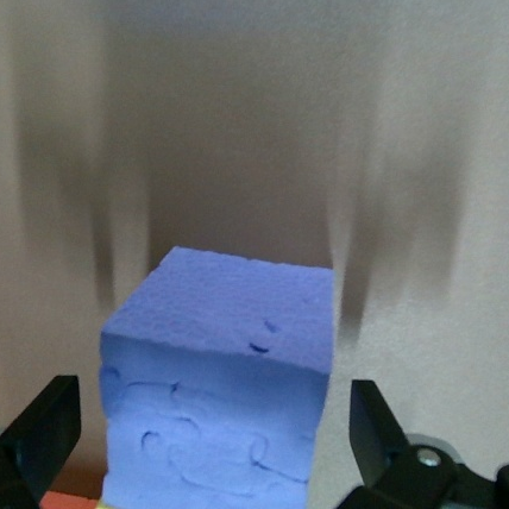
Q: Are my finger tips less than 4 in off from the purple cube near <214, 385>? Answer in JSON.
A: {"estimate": true}
